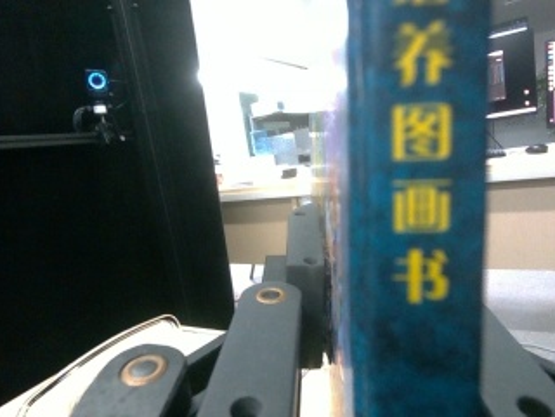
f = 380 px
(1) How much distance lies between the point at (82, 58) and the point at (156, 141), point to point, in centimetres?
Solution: 40 centimetres.
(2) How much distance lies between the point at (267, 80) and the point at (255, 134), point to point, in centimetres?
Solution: 54 centimetres.
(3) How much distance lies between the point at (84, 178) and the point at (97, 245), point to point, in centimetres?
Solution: 26 centimetres.
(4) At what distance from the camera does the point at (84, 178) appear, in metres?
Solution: 1.46 metres.
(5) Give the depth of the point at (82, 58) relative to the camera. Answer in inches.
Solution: 58 inches.
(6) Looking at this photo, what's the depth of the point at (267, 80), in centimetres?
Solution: 360 centimetres.
